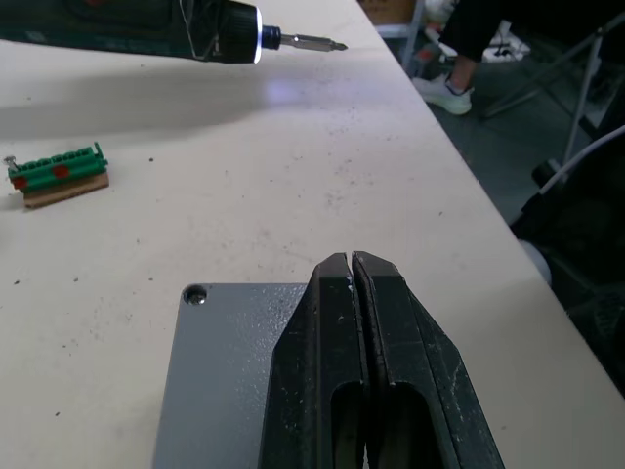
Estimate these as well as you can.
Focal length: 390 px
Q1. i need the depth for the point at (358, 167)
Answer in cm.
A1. About 25.1 cm.

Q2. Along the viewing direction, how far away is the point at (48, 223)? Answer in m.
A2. About 0.202 m.

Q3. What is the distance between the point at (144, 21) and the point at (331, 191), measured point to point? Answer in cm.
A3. About 15.7 cm.

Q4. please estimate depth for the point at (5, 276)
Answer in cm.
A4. About 18.2 cm.

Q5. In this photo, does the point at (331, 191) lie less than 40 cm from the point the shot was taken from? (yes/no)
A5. Yes.

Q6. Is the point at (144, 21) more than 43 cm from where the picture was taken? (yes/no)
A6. No.

